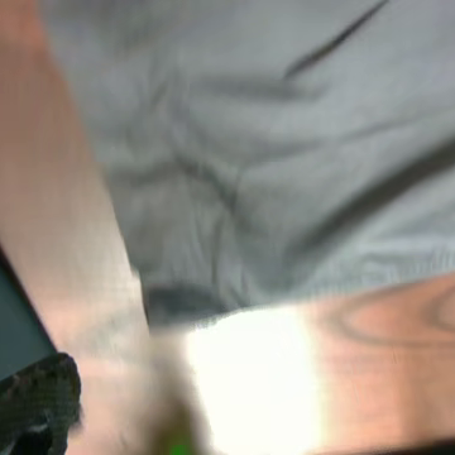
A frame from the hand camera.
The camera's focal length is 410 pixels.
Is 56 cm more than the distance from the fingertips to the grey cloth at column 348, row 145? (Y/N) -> Y
